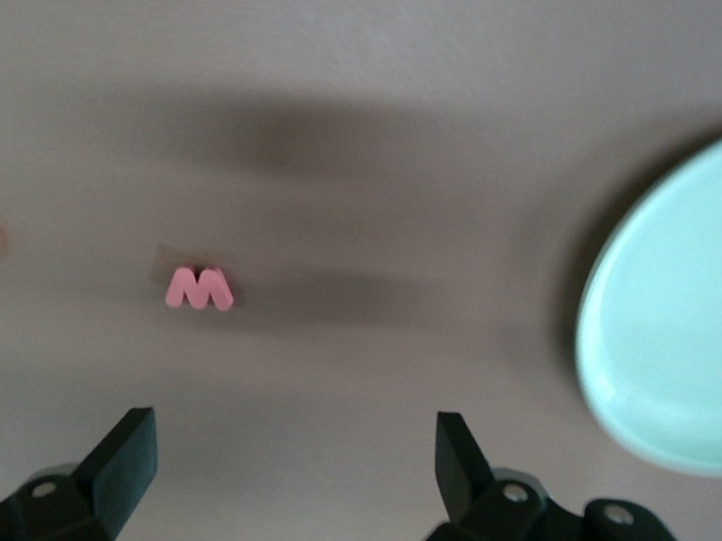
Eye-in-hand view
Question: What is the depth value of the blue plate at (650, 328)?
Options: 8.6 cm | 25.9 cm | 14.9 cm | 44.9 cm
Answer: 25.9 cm

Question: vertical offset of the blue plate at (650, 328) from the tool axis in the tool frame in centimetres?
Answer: Up by 0.4 cm

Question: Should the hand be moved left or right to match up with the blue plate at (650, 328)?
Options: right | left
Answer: right

